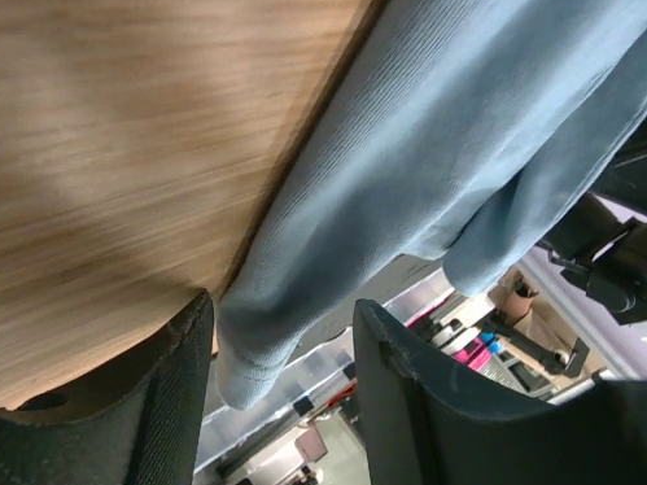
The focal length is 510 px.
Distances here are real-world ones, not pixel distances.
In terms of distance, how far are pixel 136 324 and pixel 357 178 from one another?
0.068 metres

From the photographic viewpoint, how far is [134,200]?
8.3cm

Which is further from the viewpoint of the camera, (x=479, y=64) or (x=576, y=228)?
(x=576, y=228)

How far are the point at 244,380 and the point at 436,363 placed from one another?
0.256ft

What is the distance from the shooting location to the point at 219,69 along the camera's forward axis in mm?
70

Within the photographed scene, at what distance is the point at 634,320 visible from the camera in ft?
1.535

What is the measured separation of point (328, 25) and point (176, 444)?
0.075 metres

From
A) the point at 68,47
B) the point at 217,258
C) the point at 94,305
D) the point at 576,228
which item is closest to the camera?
the point at 68,47

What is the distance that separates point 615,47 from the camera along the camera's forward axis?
15.7 centimetres

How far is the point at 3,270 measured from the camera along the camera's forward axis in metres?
0.075

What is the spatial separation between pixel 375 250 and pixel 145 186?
0.231 ft

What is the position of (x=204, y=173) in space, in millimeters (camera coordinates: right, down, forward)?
(-21, -12, 90)

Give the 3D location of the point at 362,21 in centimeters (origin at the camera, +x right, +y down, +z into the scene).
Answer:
(0.6, -3.6, 8.4)

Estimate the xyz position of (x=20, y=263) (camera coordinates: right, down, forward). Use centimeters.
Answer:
(-4.7, 0.3, 7.7)

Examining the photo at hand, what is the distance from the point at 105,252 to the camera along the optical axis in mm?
90

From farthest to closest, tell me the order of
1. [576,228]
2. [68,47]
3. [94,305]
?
[576,228] → [94,305] → [68,47]

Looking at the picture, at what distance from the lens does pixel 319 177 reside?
0.109 m

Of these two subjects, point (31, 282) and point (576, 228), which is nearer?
point (31, 282)

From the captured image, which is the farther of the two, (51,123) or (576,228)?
(576,228)

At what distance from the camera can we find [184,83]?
68 millimetres

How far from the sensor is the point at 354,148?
4.15 inches

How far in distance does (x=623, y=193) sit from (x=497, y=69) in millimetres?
207
